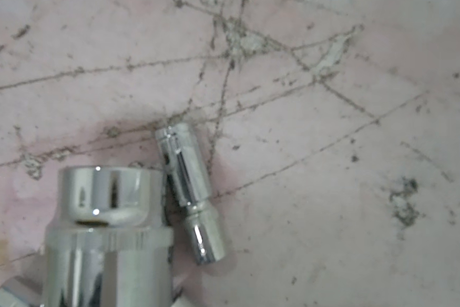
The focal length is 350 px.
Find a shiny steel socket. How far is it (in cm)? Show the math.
Position in the image: (176, 137)
Endpoints: (172, 125), (215, 261)
Apparent size = sqrt((215 - 172)^2 + (261 - 125)^2) = 143 px
Actual size: about 3.7 cm
Depth = focal length * actual size / apparent size = 350 * 3.7 / 143 = 9.1 cm
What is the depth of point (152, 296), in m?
0.08
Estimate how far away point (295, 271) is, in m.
0.11
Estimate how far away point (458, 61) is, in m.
0.10
